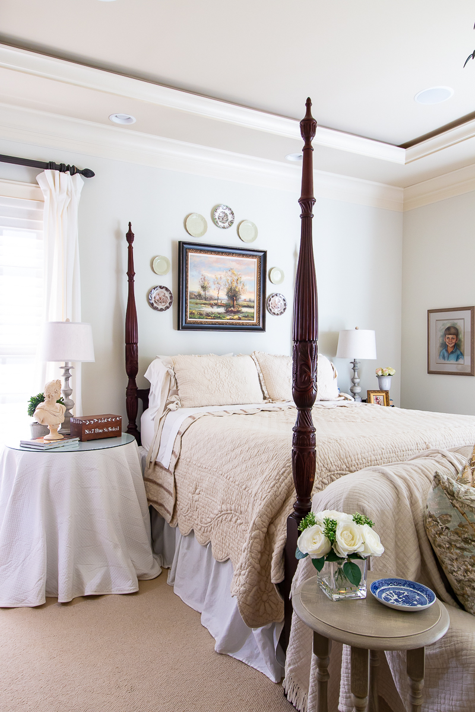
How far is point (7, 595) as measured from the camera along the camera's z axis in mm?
2410

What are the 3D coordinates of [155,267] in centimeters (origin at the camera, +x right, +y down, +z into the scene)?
(-61, -66, 370)

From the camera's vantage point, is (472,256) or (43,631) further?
(472,256)

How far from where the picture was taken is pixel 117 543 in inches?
103

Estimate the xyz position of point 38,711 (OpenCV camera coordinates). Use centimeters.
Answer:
(-68, 122, 170)

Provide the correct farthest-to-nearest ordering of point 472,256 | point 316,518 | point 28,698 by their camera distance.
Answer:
point 472,256 → point 28,698 → point 316,518

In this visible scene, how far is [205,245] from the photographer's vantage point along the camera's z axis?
12.6 ft

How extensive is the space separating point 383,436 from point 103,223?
2456 mm

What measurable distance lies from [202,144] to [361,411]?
2293 mm

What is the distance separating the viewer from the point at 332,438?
214 cm

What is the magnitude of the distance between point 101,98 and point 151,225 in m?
0.92

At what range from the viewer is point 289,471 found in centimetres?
189

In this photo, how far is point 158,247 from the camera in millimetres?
3732

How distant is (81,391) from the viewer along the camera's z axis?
3.39 m

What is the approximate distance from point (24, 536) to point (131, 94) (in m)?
2.60

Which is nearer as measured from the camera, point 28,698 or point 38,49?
point 28,698

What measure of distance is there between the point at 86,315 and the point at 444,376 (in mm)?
3146

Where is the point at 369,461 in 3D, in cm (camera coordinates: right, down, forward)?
(55, 44, 205)

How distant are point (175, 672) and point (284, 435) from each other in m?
1.02

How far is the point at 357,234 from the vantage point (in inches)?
185

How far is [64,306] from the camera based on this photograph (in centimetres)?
326

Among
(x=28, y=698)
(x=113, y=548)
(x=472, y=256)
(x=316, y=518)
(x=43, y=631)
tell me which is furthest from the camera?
(x=472, y=256)

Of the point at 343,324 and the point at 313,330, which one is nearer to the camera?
the point at 313,330
